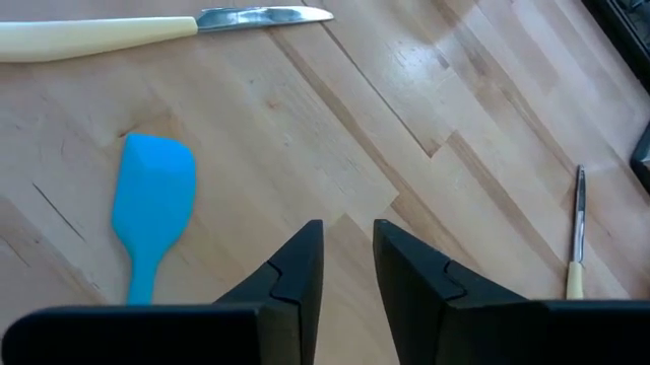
Input: What's the 3D distance point [635, 178] to the teal spatula @ [150, 207]? [metres] Roughly is fine. Format: JSON
Output: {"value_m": 0.49}
Input: I'd like to know the distance between point [168, 234] and point [175, 141]. [metres] Roughly is fine. Format: JSON
Output: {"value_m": 0.05}
Input: Can you tell how far the teal spatula @ [150, 207] is from the camera? [metres] Roughly is fine. Format: JSON
Output: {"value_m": 0.18}
Input: does point [175, 141] sit further than 0.14 metres away from the lens
Format: JSON
Output: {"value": true}
Input: Find how much deeper point [635, 178] is than point [168, 234] in this image. [metres] Roughly is fine. Format: JSON
Output: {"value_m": 0.20}
